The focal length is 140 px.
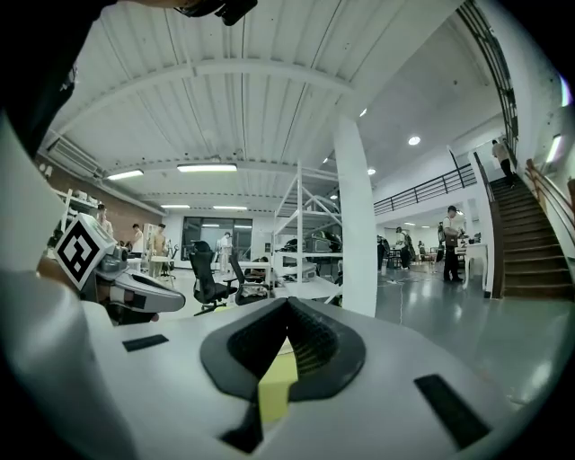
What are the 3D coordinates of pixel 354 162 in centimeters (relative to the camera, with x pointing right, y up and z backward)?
(67.7, 71.3, -122.9)

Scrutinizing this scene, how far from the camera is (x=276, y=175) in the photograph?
329.3 cm

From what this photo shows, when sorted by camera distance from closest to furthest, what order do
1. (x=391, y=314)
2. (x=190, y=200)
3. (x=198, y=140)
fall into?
(x=391, y=314), (x=198, y=140), (x=190, y=200)

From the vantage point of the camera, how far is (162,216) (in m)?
4.198

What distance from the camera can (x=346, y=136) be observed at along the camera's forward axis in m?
1.270

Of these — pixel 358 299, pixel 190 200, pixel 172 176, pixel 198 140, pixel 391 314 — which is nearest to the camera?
pixel 358 299

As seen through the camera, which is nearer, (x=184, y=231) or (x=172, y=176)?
(x=172, y=176)

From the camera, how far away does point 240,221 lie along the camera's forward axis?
16.499 feet

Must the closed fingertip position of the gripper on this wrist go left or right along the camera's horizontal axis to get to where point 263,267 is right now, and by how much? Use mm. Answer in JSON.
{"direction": "left", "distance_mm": 501}

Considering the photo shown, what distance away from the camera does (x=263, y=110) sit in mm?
1473

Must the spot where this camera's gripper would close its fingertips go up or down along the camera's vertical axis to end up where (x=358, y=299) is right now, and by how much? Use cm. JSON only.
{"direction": "down", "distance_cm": 55.5}

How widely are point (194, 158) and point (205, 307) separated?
9.561 feet

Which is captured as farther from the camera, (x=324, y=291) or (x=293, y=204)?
(x=293, y=204)

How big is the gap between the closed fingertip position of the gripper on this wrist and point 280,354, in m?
0.516

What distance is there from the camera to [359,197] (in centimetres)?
117.8

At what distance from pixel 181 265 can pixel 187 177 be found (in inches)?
140.92

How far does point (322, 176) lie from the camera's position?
4.634ft

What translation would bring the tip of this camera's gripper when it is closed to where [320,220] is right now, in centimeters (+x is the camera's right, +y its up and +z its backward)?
(41.1, 19.0, -159.0)

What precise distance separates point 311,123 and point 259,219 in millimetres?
3996

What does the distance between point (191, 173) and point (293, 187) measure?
9.804ft

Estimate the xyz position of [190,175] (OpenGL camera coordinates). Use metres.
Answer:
(-2.597, 1.472, -2.974)

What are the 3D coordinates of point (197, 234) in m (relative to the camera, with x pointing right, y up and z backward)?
(-3.458, -0.101, -4.582)

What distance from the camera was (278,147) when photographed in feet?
7.469

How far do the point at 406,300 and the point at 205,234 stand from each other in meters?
5.885

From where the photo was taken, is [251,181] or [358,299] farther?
[251,181]

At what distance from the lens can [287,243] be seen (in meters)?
2.427

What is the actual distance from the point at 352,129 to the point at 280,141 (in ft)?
4.129
